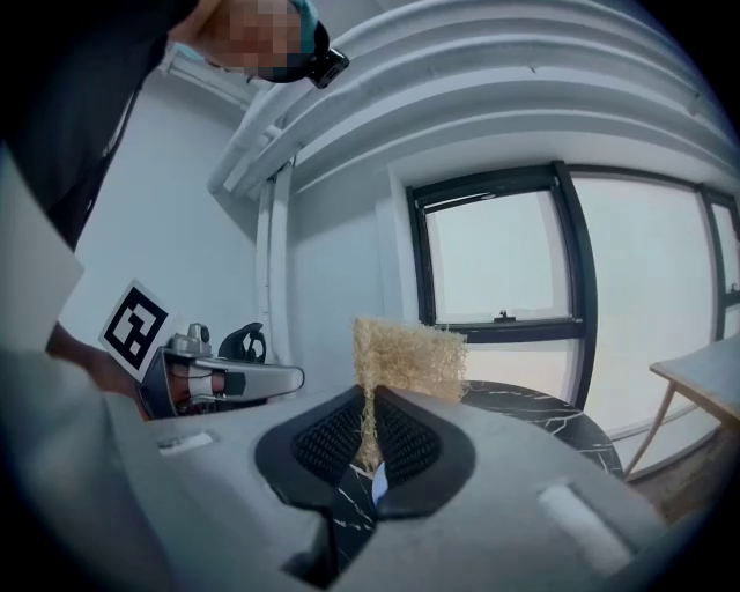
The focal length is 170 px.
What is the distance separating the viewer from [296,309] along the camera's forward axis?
1.109 meters

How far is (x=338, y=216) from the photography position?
0.937m

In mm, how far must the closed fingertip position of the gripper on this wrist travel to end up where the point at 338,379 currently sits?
980

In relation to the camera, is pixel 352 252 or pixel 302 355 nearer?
pixel 352 252

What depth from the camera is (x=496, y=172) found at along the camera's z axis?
2.444 ft

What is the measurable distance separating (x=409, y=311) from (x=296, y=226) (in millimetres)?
947

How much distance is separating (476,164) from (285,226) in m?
1.143

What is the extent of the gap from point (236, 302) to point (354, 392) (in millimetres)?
1352

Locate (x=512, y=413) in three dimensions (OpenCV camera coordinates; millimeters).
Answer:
(458, 378, 412)

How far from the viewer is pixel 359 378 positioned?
0.334 feet

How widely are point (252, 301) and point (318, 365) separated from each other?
0.696 metres

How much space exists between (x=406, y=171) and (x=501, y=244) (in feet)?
2.157

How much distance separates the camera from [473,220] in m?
0.874

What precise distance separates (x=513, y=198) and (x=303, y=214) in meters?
1.305

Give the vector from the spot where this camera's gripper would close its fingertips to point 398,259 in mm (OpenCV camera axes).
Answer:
(124, -217, 641)

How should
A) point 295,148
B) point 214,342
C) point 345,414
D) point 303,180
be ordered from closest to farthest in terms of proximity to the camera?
point 345,414
point 295,148
point 214,342
point 303,180

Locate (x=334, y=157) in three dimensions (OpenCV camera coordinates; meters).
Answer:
(-0.233, -0.882, 0.924)

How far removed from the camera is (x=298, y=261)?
1094mm

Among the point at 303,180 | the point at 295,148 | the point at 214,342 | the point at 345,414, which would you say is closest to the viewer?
the point at 345,414

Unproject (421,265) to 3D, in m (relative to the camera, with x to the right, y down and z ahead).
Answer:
(0.285, -0.182, 0.970)

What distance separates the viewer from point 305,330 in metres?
1.075

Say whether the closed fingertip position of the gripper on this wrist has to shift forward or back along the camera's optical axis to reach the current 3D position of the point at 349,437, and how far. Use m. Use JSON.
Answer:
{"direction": "back", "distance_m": 0.020}

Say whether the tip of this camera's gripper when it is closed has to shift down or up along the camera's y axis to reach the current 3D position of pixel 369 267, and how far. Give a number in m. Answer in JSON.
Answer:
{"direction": "up", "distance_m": 0.197}

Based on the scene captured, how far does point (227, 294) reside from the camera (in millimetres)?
1007

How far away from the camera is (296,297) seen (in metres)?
1.107

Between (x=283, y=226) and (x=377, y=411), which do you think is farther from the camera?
(x=283, y=226)

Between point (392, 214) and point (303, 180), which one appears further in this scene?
point (303, 180)
